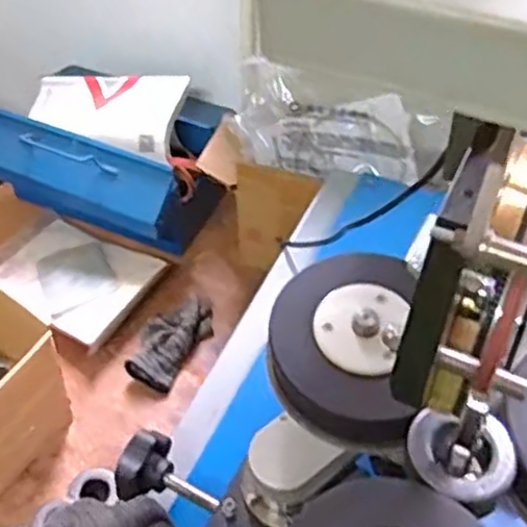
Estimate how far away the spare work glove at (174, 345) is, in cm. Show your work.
Opposite edges: (202, 298), (138, 382)
Real span ≈ 15.2 cm
Span in the image = √((202 - 138)² + (382 - 298)²) = 106 px
Focal length ≈ 720 px
Depth = focal length · real span / span in the image = 720 · 15.2 / 106 = 103.2 cm
